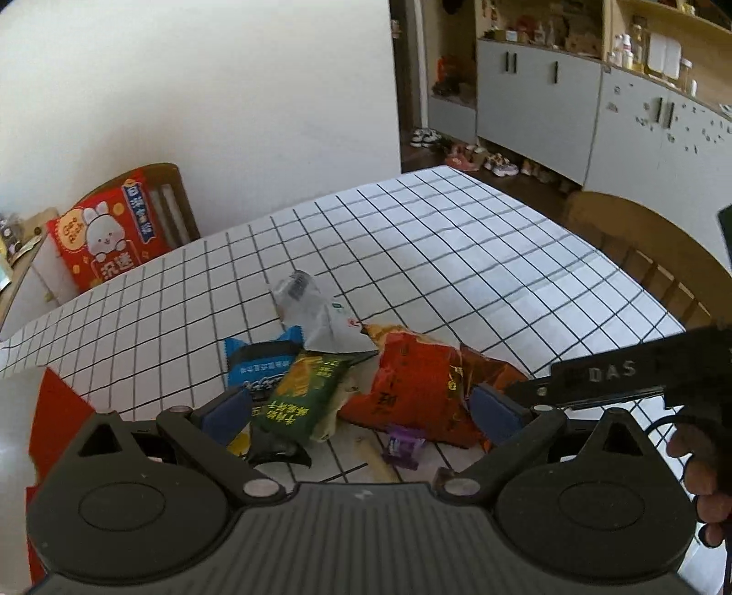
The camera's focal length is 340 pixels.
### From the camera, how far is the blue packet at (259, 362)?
about 27.7 centimeters

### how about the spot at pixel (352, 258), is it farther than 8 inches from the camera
yes

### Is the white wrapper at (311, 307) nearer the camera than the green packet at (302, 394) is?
no

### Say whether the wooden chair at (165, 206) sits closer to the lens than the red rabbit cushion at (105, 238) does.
no

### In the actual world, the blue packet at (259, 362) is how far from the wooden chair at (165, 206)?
about 87.8 centimeters

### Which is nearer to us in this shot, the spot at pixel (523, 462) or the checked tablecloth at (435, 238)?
the spot at pixel (523, 462)

